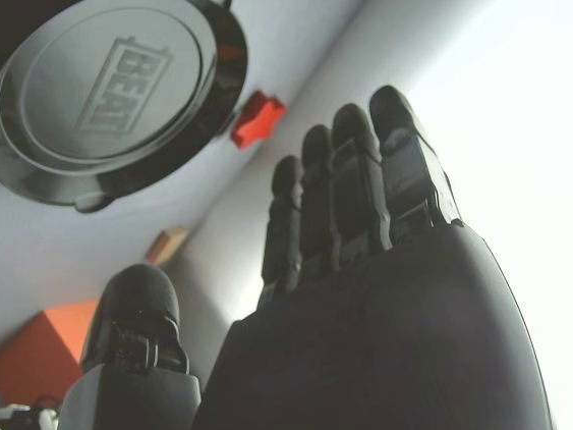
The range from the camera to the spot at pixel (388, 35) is 286 millimeters.
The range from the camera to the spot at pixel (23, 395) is 310 millimeters.
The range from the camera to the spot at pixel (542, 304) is 323 millimeters.
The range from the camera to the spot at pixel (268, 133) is 311 millimeters.
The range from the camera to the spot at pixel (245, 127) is 277 millimeters.
